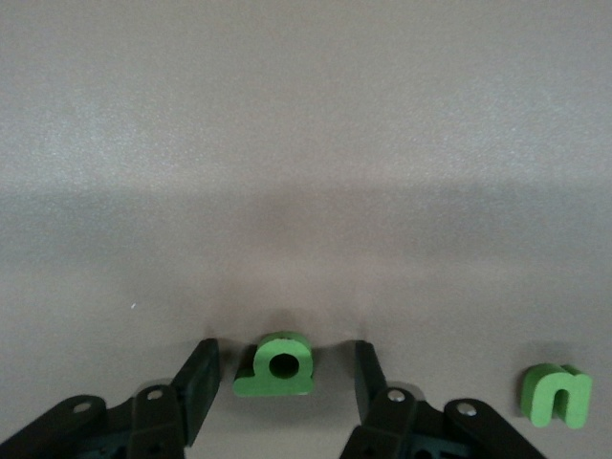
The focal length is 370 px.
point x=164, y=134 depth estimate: 0.14 m
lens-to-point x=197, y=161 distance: 0.14 m
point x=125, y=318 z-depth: 0.15 m
